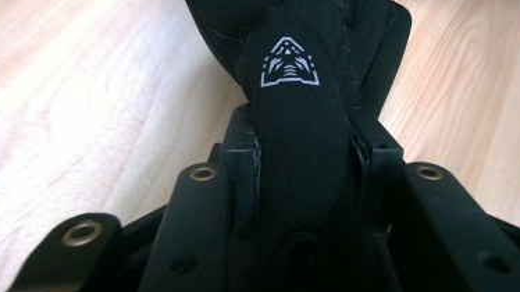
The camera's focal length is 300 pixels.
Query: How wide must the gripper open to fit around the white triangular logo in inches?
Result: 0.6in.
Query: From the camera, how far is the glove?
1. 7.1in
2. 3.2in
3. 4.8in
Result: 2.
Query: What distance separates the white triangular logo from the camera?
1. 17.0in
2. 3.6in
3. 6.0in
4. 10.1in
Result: 2.
